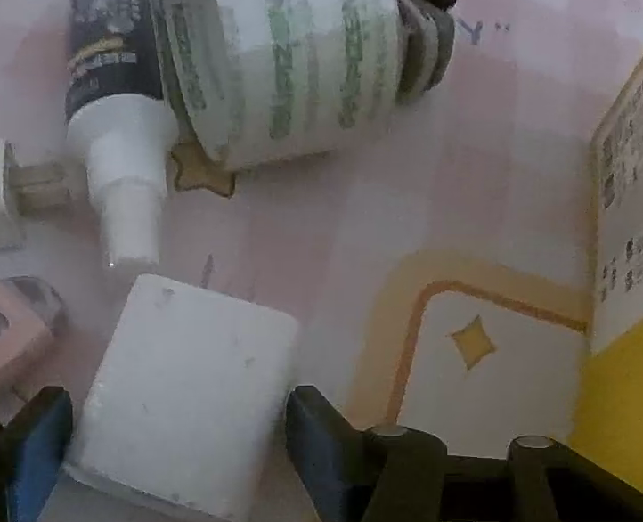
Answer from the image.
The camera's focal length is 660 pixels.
<question>If you measured from the camera, would the surface at <267, 298> or the surface at <210, 477> be closer?</question>
<answer>The surface at <210, 477>.</answer>
<question>the large white charger block at <191, 399> further than 300 millimetres from cam</question>
<answer>No.</answer>
<question>Give me the depth of the surface at <442, 106>. Measure in millimeters.</question>
<answer>236 millimetres.</answer>
